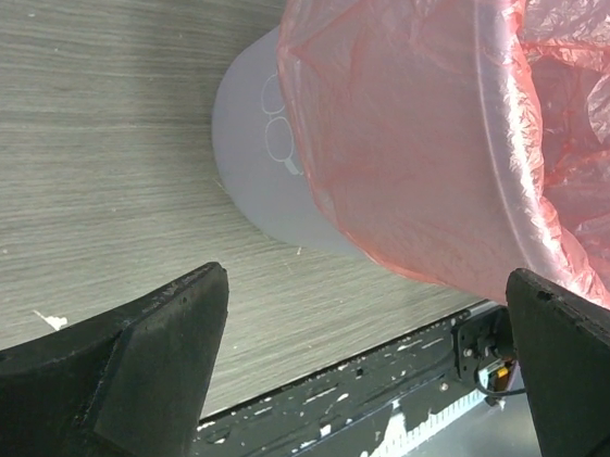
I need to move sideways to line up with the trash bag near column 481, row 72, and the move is 39 millimetres right.
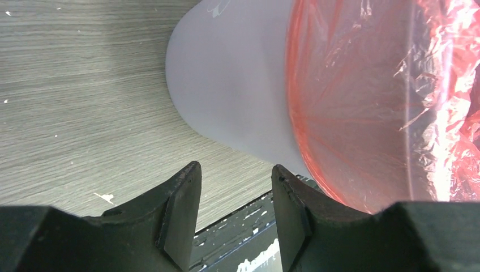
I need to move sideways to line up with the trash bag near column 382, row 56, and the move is 59 millimetres right.
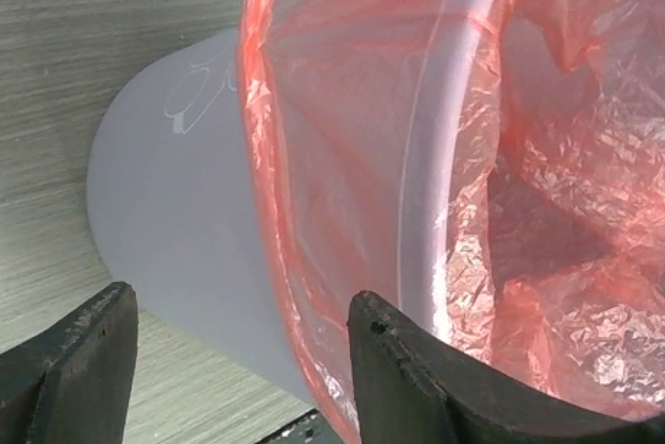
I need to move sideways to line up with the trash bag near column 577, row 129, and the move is 155 millimetres right.
